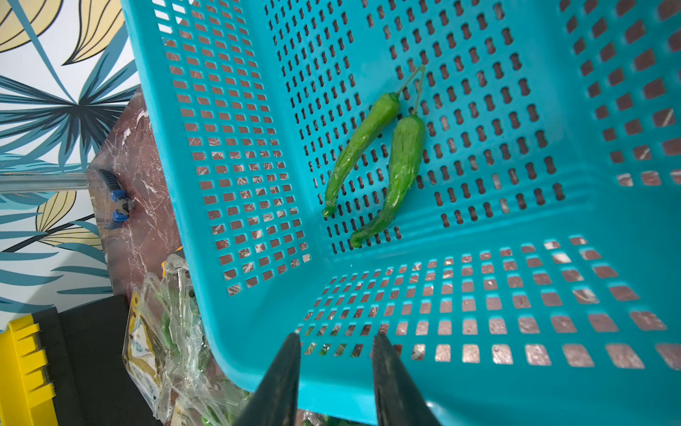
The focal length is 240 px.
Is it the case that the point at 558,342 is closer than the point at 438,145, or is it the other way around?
the point at 558,342

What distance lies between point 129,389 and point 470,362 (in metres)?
0.675

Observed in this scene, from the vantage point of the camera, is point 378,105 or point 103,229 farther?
point 103,229

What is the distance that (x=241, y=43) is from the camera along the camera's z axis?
0.221m

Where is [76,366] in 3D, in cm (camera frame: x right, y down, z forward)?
(-47.6, 27.0, 44.0)

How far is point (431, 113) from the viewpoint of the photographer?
0.171 m

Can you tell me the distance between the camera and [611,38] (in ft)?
0.353

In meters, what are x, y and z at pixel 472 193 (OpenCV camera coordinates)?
(0.095, -0.010, 0.164)

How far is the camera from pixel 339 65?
0.663ft

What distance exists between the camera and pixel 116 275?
55.8 cm

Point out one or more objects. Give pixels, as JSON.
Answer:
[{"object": "teal basket", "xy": [627, 214]}]

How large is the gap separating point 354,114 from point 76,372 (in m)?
0.649

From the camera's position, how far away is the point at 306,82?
8.63 inches

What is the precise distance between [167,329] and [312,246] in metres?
0.225

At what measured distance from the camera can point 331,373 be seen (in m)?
0.115

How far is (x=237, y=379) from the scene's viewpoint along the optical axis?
0.486 feet

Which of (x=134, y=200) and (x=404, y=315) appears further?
(x=134, y=200)

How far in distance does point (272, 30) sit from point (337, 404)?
0.280 meters
